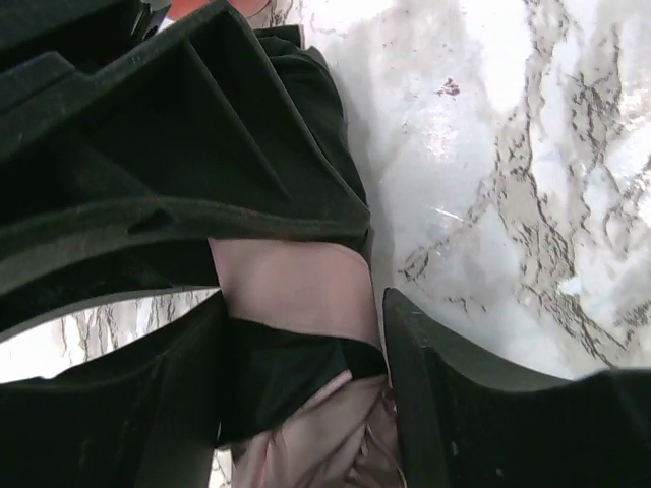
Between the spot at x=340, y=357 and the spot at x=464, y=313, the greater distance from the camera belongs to the spot at x=464, y=313.
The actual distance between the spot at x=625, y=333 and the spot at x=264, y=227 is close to 0.112 metres.
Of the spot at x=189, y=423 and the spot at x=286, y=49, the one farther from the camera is the spot at x=286, y=49.
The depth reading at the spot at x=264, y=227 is 0.104 metres.
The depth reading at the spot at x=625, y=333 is 0.119 metres.
